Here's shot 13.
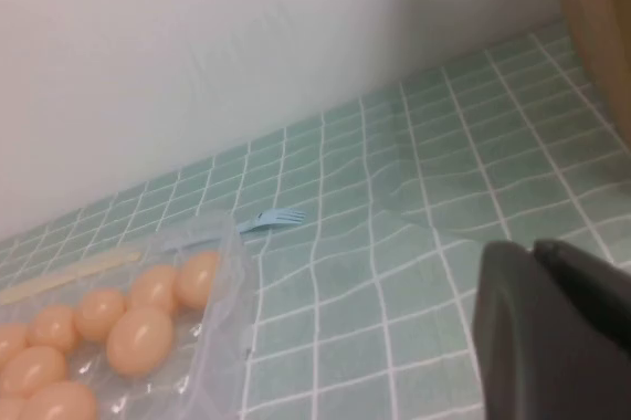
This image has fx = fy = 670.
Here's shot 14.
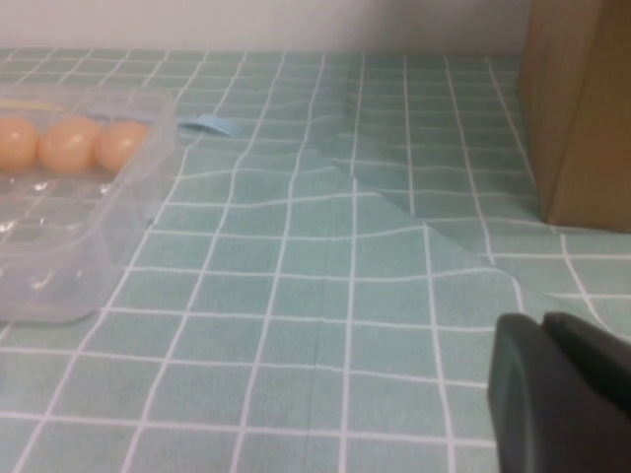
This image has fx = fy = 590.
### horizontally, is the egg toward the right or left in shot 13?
left

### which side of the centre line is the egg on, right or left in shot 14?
left

